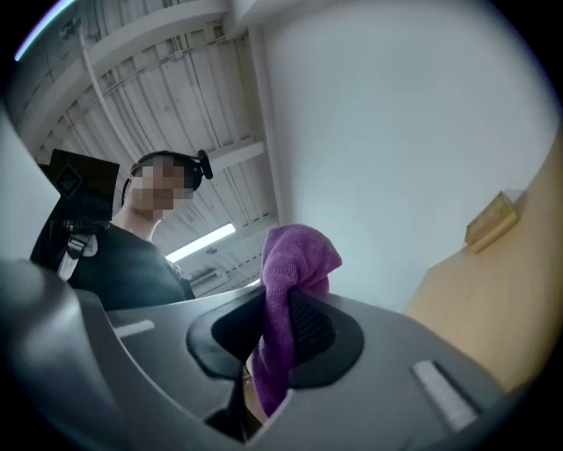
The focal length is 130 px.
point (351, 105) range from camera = 20.0 inches
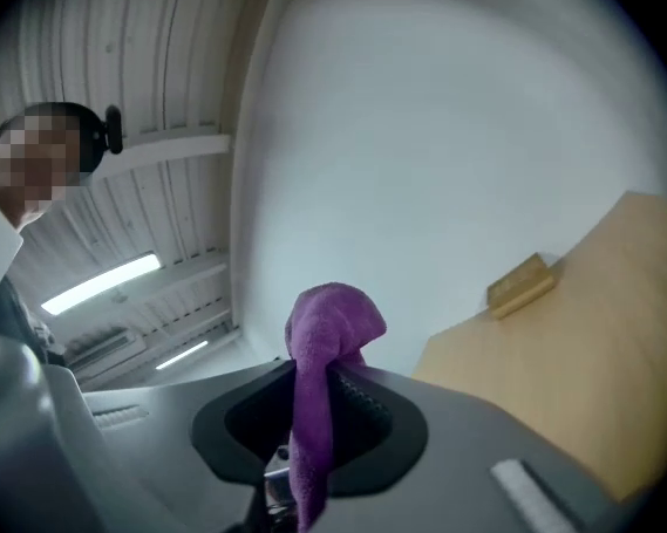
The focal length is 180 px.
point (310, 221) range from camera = 40.4 inches
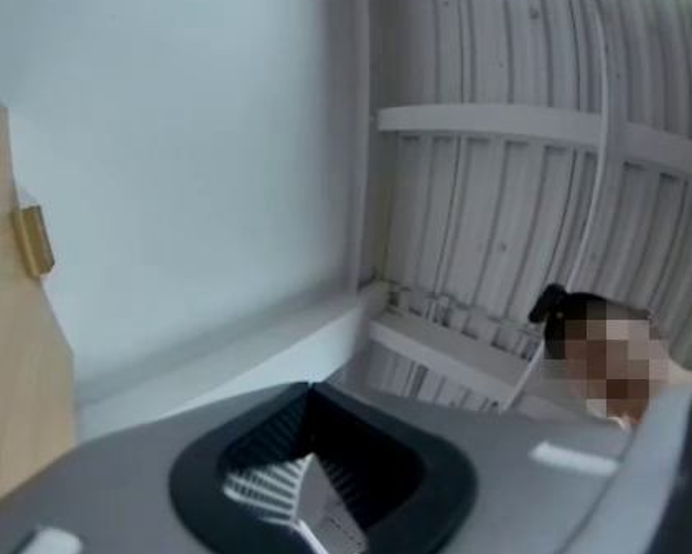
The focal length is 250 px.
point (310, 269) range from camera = 61.6 inches
